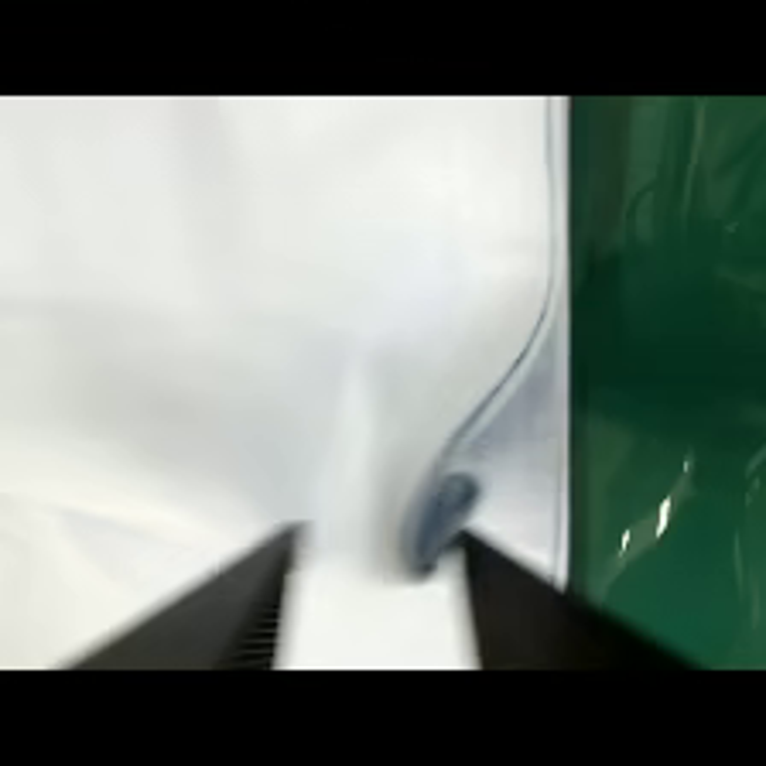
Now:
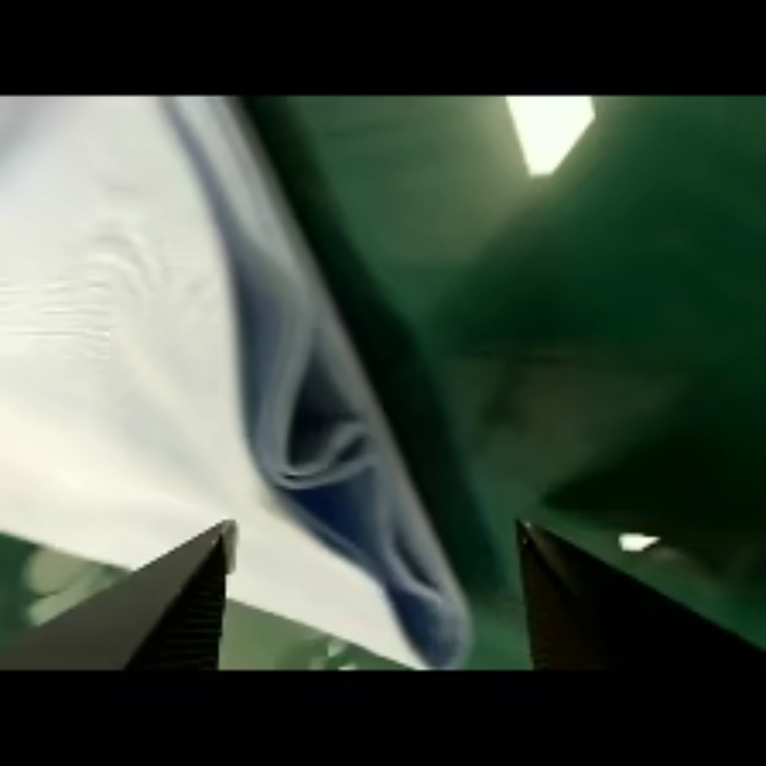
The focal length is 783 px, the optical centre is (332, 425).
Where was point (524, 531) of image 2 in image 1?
on the gripper
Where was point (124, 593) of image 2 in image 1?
on the gripper
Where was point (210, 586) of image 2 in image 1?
on the gripper
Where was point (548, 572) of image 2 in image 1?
on the gripper
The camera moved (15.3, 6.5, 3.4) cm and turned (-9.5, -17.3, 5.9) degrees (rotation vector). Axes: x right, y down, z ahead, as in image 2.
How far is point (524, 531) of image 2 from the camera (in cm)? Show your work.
In image 1: it moves with the camera, so can't triangulate
Estimated depth ≈ 15.8 cm
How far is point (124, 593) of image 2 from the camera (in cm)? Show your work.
In image 1: it moves with the camera, so can't triangulate
Estimated depth ≈ 12.7 cm
